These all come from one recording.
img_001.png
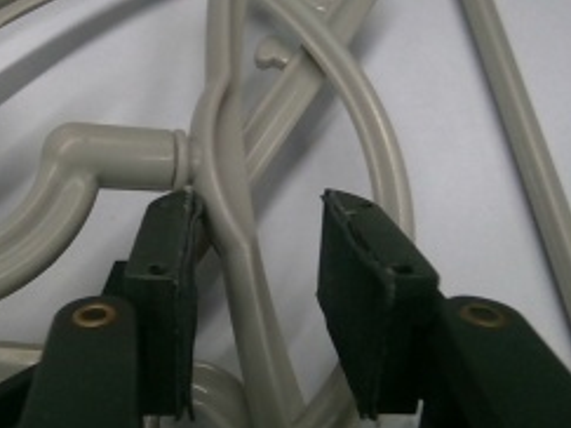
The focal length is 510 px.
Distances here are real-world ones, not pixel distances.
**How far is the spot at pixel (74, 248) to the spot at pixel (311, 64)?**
The distance is about 7.9 centimeters.

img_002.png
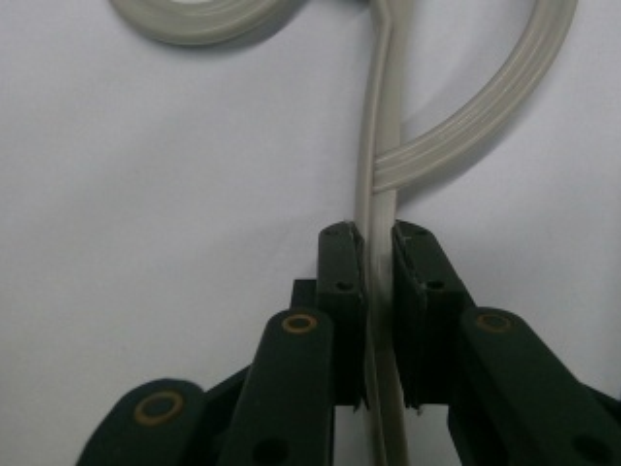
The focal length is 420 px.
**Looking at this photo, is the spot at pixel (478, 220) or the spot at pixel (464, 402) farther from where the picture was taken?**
The spot at pixel (478, 220) is farther.

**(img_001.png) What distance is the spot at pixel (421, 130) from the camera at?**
16.0 centimeters, roughly.

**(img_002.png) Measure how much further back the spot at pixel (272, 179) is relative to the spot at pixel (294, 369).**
5.8 centimeters.

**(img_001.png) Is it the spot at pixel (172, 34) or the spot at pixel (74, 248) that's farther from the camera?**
The spot at pixel (172, 34).

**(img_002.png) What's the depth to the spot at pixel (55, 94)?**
The depth is 12.6 centimeters.

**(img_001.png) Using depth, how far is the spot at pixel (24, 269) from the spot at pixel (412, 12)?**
About 15.0 centimeters apart.

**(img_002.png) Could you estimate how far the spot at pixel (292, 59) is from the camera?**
Estimated at 12.1 centimeters.

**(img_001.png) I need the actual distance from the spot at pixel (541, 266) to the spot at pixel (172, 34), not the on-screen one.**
Around 12.8 centimeters, point to point.

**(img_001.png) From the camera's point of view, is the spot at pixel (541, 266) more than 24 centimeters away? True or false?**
False

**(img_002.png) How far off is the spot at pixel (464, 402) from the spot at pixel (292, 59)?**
approx 9.9 centimeters

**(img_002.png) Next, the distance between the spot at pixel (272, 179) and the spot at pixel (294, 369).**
Around 6.8 centimeters, point to point.

